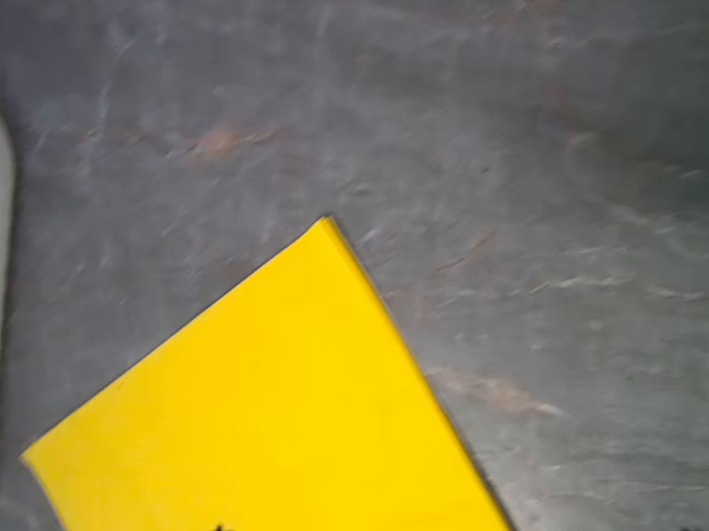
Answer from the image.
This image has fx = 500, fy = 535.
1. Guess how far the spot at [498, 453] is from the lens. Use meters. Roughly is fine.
That's 0.20 meters.
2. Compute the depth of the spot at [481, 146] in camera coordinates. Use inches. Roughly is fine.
8 inches or so.
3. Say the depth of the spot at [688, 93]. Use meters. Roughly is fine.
Looks like 0.17 meters.
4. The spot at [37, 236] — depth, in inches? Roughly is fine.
Its depth is about 11 inches.
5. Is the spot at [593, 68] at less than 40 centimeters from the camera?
Yes
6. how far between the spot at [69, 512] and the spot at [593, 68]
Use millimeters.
Estimated: 318 millimeters.
